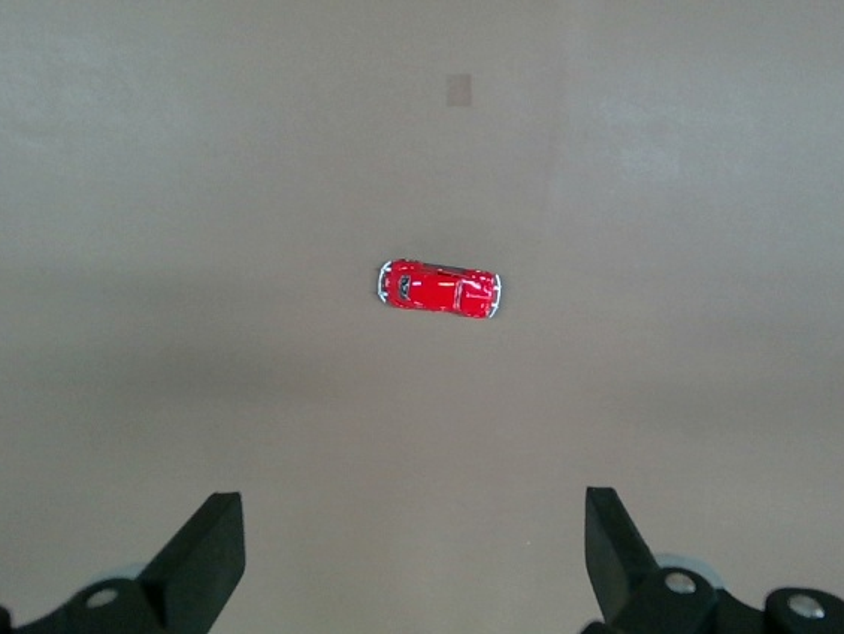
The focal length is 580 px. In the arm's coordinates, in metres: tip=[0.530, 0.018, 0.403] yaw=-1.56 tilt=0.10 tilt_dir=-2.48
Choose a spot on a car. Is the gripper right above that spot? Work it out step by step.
Car: at (408, 283)
Going straight down, the gripper lands at: (418, 281)
Gap right in the picture: about -0.010 m
Gap up in the picture: about -0.002 m
Picture right, in the arm's axes = (cos(yaw), sin(yaw)) = (cos(-1.56), sin(-1.56)) = (0.011, -1.000)
Picture up, in the arm's axes = (-sin(yaw), cos(yaw)) = (1.000, 0.011)
Move = gap right * picture right + gap up * picture up = -0.010 * (0.011, -1.000) + (-0.002) * (1.000, 0.011) = (-0.002, 0.010) m
Goal = tip + move = (0.530, 0.018) + (-0.002, 0.010) = (0.528, 0.028) m
Distance to move = sqrt((-0.002)^2 + 0.010^2) = 0.010 m
Lined up (within 0.02 m)? 0.010 < 0.02, so yes
